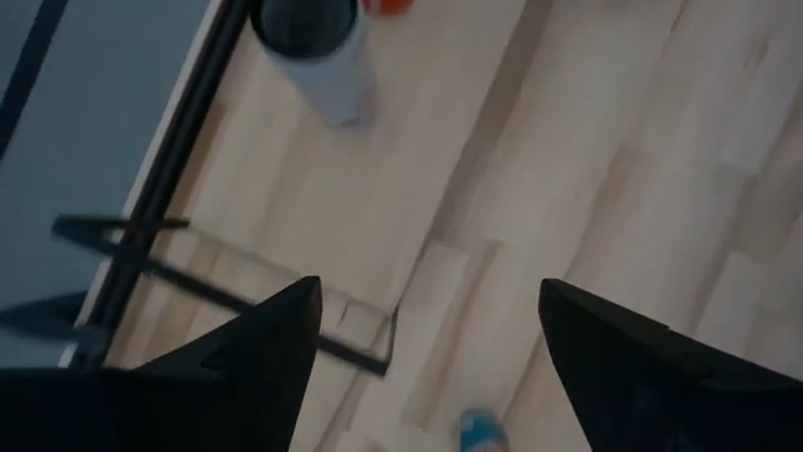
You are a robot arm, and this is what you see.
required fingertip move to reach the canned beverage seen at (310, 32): left 6 centimetres, up 8 centimetres and forward 13 centimetres
